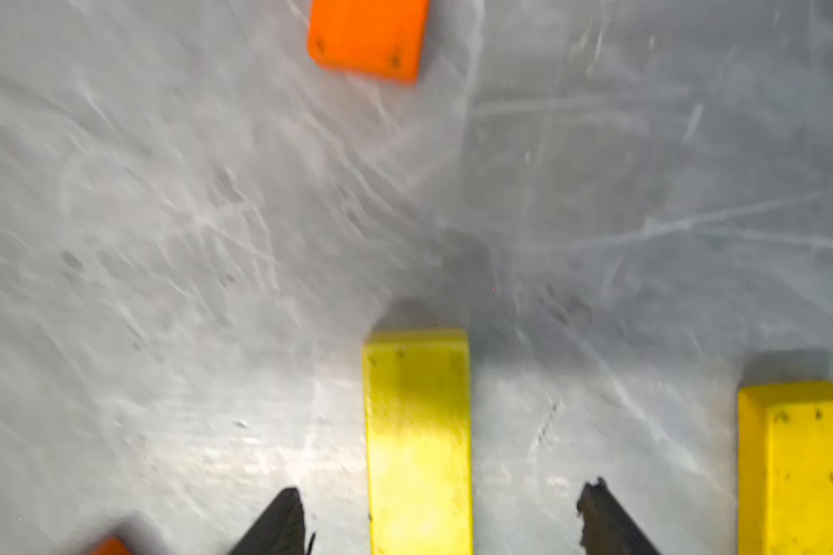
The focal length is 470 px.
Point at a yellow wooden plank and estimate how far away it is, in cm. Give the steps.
Position in the image: (419, 412)
Endpoints: (368, 498), (472, 494)
Size in pixels = √((472 - 368)² + (498 - 494)²) = 104 px
Physical size ≈ 2.9 cm
Depth = focal length × physical size / size in pixels = 470 × 2.9 / 104 = 13.1 cm
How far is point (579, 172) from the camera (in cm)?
13.6
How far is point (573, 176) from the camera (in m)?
0.136
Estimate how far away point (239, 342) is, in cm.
14.0
